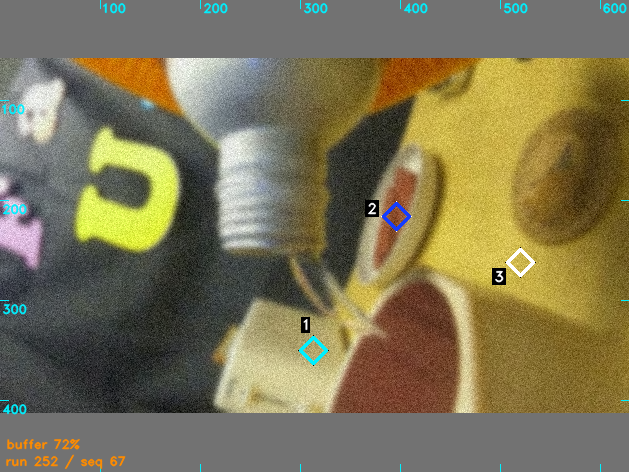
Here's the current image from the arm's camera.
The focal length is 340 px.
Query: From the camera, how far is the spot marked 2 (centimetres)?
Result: Roughly 36.4cm from the viewpoint.
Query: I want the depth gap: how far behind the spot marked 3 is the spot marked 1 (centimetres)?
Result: Estimated 25.1cm.
